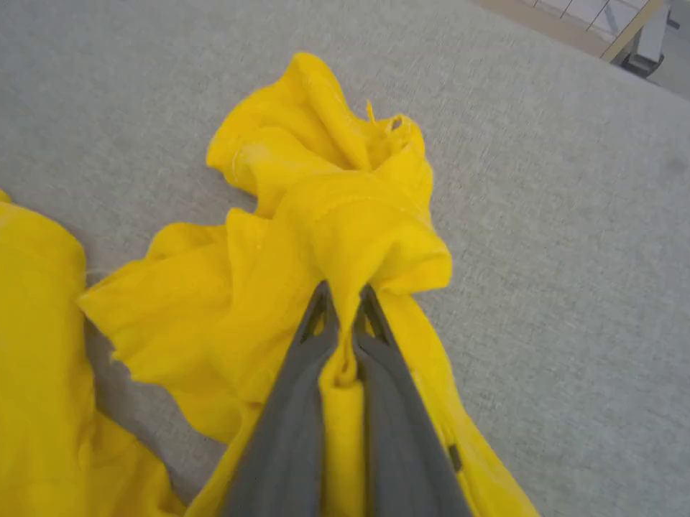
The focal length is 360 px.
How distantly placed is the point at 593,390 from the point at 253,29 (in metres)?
0.22

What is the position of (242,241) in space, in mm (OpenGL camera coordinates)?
(-35, 6, -119)

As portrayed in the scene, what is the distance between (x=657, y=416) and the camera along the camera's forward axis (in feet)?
0.44

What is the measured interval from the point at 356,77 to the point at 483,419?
0.515ft

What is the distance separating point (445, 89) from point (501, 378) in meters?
0.13

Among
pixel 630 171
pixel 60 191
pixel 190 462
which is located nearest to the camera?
pixel 190 462

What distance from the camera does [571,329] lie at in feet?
0.46

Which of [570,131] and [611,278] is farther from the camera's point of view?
[570,131]

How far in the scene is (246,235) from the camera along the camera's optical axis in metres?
0.12

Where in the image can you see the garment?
(330, 230)

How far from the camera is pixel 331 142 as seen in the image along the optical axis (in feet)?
0.48

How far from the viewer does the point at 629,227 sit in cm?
15.8

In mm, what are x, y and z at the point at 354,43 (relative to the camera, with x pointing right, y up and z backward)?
(5, 109, -176)

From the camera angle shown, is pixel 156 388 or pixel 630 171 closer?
pixel 156 388

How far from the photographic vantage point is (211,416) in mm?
120

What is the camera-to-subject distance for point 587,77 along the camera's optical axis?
18.6 cm

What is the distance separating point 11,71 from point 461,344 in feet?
0.79

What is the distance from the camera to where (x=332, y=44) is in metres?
0.17
